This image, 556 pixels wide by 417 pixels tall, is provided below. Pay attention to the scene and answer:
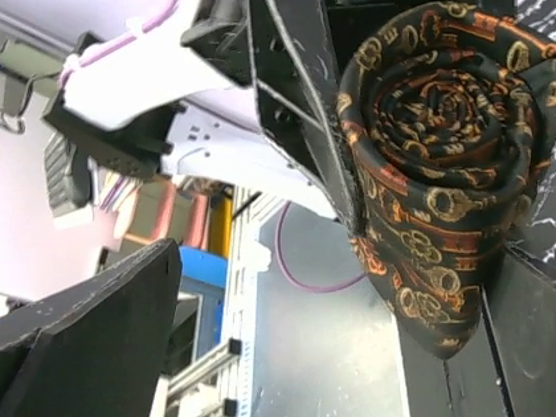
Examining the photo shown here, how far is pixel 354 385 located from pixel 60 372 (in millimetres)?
619

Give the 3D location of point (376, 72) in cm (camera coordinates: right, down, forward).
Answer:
(2.9, -4.0, 14.7)

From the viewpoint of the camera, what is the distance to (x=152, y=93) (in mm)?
412

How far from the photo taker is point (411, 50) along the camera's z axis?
0.500 ft

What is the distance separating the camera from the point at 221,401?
2.959 feet

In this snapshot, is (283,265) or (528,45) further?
(283,265)

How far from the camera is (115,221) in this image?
8.254 ft

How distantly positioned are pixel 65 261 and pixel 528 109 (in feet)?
8.07

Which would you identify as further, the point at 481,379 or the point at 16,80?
the point at 16,80

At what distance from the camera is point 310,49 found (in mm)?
163

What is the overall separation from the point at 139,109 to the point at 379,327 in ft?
1.32

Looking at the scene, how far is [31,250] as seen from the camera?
2312 mm

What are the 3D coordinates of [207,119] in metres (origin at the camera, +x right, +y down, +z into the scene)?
(-0.072, -0.091, 0.540)

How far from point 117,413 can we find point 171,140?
1.414 ft

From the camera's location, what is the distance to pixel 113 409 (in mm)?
108

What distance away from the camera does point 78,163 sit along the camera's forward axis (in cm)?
81.8

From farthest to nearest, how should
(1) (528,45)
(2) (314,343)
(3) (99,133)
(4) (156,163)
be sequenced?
(2) (314,343) > (4) (156,163) > (3) (99,133) > (1) (528,45)

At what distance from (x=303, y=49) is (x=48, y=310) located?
106 millimetres

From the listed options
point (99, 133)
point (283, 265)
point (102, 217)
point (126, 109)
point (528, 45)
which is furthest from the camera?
point (102, 217)

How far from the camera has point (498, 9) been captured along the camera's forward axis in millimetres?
171

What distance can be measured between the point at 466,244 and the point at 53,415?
93 millimetres

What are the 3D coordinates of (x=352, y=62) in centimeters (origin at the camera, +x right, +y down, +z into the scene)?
(2.1, -4.2, 14.5)

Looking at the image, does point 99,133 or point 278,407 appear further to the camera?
point 278,407
